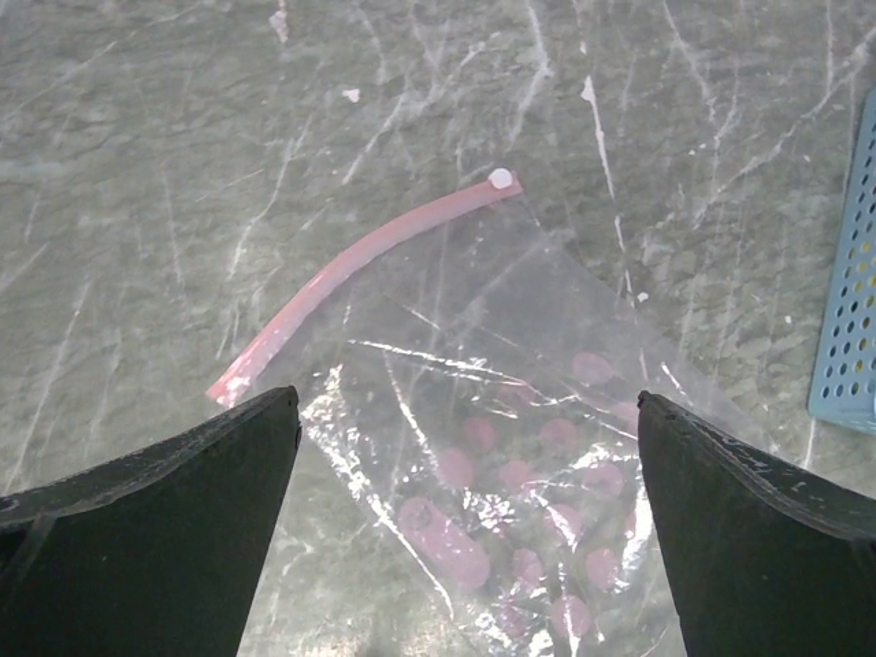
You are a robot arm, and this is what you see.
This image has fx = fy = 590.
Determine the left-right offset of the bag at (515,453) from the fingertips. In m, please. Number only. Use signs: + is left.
-0.022
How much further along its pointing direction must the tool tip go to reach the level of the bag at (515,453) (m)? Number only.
0.110
